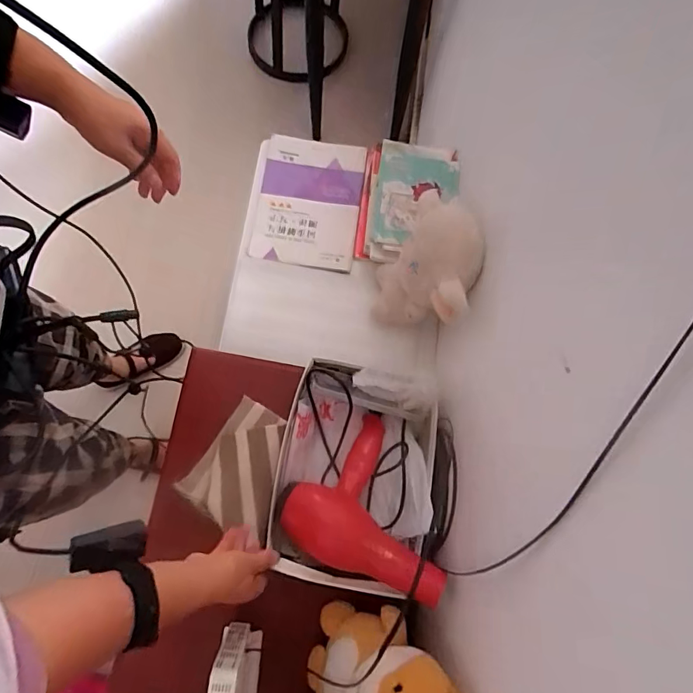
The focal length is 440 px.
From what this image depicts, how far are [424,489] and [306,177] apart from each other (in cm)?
57.9

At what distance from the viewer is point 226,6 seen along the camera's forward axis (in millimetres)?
1397

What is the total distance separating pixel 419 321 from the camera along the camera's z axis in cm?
72.8

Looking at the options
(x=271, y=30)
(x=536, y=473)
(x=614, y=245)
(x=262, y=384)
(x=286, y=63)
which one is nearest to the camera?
(x=614, y=245)

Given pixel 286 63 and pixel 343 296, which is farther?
pixel 286 63

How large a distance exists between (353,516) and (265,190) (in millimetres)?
577

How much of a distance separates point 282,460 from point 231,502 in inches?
3.72

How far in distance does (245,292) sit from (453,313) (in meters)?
0.341

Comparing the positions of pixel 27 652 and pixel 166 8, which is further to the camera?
pixel 166 8

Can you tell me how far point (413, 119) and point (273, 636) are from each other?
1.663m

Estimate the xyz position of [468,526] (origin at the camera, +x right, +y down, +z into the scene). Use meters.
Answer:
(0.174, 0.261, 0.659)

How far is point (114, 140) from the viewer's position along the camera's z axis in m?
0.406

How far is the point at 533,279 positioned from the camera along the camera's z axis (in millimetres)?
633

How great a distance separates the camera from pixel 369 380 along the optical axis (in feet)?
2.074

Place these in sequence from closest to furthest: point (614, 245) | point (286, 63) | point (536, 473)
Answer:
point (614, 245) → point (536, 473) → point (286, 63)

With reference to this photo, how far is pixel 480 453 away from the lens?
26.70 inches

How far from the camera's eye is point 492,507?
0.653 m

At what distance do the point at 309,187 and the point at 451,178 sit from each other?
0.253m

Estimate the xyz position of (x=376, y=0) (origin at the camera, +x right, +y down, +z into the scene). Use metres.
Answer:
(0.098, -1.206, 1.549)

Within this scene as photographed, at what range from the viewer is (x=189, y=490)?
63.3 centimetres

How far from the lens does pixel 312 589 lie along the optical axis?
62.4cm

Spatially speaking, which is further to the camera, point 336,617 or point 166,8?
point 166,8

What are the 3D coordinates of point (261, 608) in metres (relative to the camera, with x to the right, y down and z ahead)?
(-0.122, 0.372, 0.620)
